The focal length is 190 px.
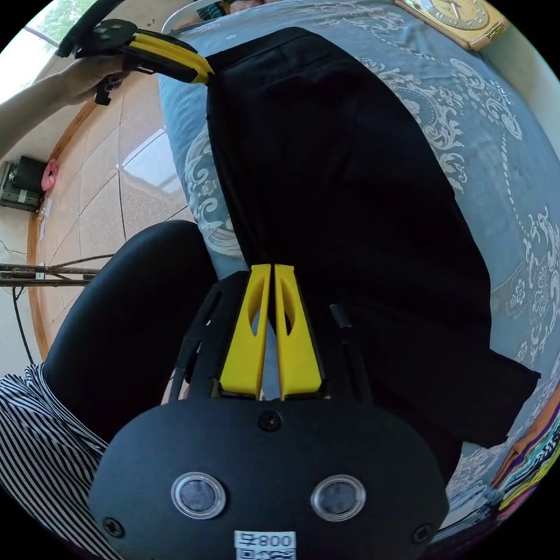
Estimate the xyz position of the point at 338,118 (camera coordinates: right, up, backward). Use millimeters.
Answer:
(78, 208, -193)

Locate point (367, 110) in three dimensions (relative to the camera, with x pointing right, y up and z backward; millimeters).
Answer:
(122, 226, -186)

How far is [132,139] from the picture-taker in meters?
1.003

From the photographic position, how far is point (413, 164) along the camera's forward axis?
18.2 centimetres

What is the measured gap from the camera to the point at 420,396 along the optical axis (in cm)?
21.1

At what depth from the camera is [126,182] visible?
3.230ft

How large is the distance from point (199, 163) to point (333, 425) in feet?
1.018

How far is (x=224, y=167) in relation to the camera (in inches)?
8.05

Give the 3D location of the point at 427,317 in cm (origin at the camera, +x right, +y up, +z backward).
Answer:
(19.4, -5.1, -21.0)

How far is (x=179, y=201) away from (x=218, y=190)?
2.934ft

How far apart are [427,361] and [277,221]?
10.81 inches

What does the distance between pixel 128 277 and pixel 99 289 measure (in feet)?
0.163

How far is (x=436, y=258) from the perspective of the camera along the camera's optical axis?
191 millimetres

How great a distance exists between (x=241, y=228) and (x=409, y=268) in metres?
0.203

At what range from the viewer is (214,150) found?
0.205 metres

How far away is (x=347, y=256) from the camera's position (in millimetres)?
211

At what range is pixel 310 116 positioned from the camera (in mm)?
195

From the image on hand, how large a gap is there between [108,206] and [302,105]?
1.540 metres
